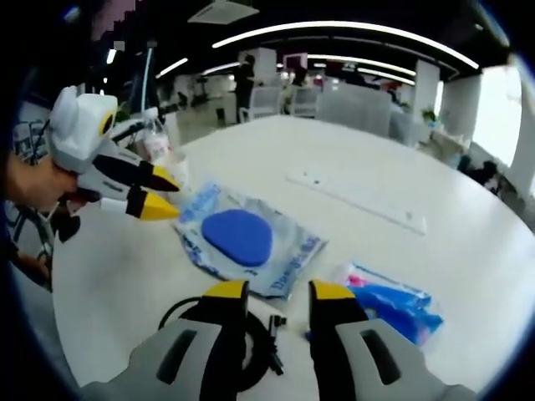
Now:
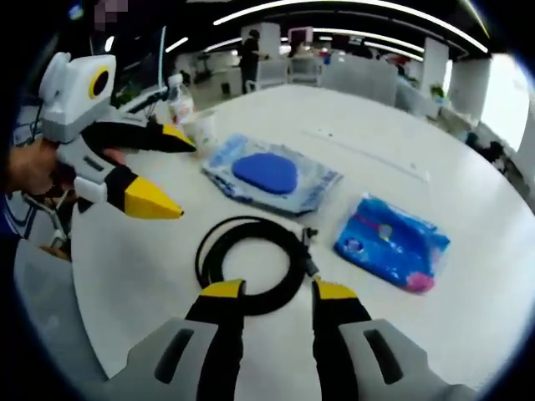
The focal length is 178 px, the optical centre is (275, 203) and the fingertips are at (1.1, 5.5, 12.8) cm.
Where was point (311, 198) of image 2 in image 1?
[284, 278]
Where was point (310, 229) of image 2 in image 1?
[279, 317]
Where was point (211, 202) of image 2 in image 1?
[177, 267]
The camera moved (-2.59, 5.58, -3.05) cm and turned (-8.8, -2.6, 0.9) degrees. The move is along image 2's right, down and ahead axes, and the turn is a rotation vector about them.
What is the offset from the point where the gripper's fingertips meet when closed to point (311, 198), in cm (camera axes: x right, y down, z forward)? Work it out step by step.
Match in image 1: (284, 278)
Lens distortion: too large to triangulate
Depth: about 21.3 cm
Right of the camera = (x - centre x) * depth / focal length = (311 - 275) * 21.3 / 178 = 4.3 cm
Down from the camera = (y - centre y) * depth / focal length = (198 - 203) * 21.3 / 178 = -0.6 cm
From the fingertips = (right, down, depth) - fingertips = (4.3, -0.6, 21.3) - (1.1, 5.5, 12.8) = (3.2, -6.1, 8.5) cm
Would closing now pinch that exact spot? no
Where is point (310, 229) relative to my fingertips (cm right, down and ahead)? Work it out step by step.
Match in image 1: (279, 317)
Lens distortion: too large to triangulate
Depth: about 18.5 cm
Right of the camera = (x - centre x) * depth / focal length = (310 - 275) * 18.5 / 178 = 3.6 cm
Down from the camera = (y - centre y) * depth / focal length = (229 - 203) * 18.5 / 178 = 2.7 cm
From the fingertips = (right, down, depth) - fingertips = (3.6, 2.7, 18.5) - (1.1, 5.5, 12.8) = (2.5, -2.8, 5.7) cm
Would closing now pinch that exact spot? no
